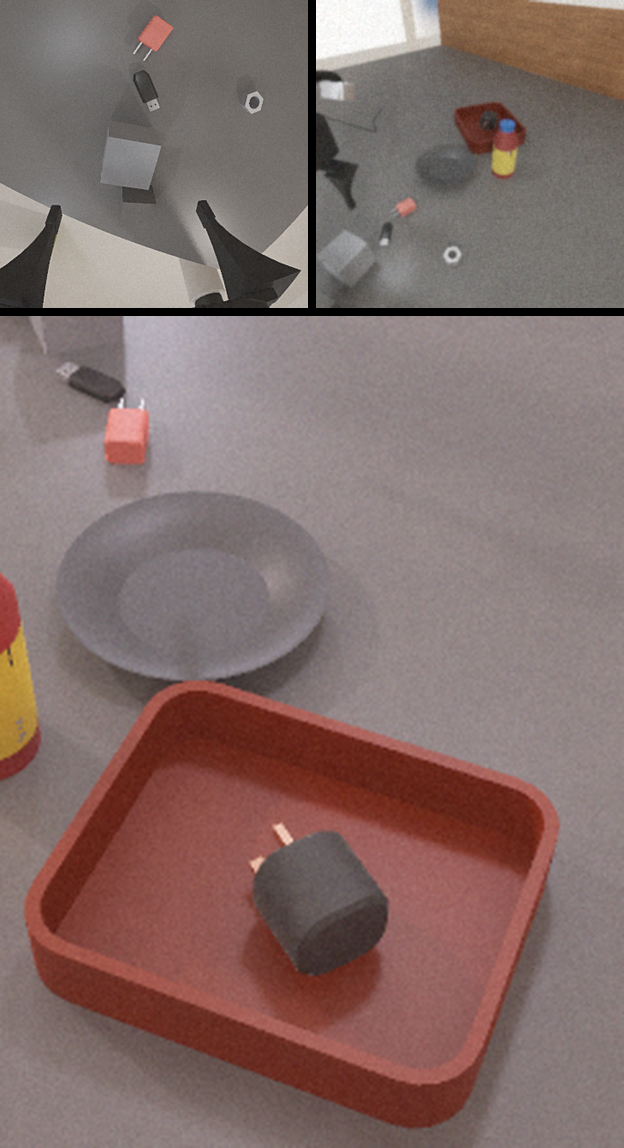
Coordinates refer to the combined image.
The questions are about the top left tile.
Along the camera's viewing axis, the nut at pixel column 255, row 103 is 26.7 centimeters out.
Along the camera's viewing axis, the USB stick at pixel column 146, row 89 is 23.5 centimeters out.
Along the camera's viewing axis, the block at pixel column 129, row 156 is 21.9 centimeters out.
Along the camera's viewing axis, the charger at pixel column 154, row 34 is 20.4 centimeters out.
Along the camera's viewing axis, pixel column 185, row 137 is 27.8 centimeters out.
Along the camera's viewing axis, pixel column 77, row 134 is 25.3 centimeters out.
